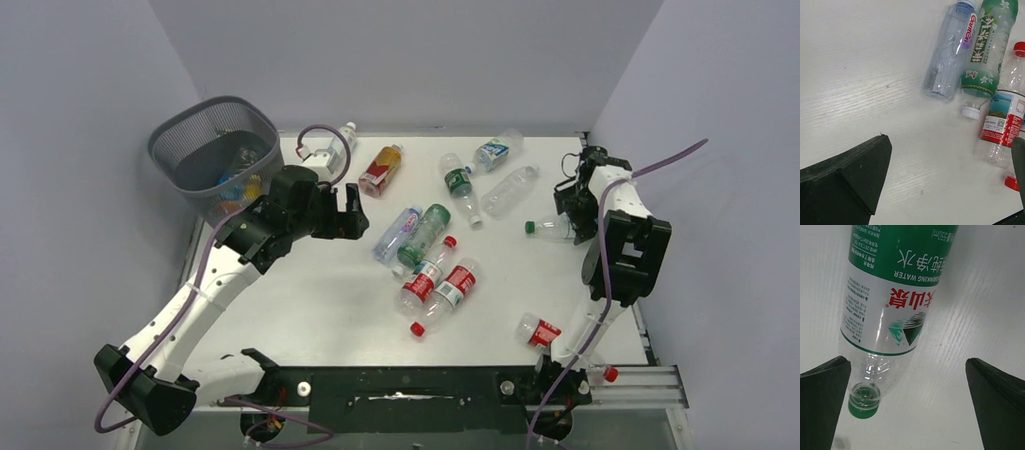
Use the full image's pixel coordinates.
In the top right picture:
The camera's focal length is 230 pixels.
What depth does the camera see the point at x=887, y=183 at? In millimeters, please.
Depth: 386 millimeters.
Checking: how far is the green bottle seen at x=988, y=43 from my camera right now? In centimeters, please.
That's 34.5 centimeters.
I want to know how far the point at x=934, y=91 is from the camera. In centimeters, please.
35.2 centimeters from the camera.
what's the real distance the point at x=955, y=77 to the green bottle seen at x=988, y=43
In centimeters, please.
~7.7 centimeters
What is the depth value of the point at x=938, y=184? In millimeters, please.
About 395 millimeters.
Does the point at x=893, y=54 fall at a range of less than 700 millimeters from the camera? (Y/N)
Y
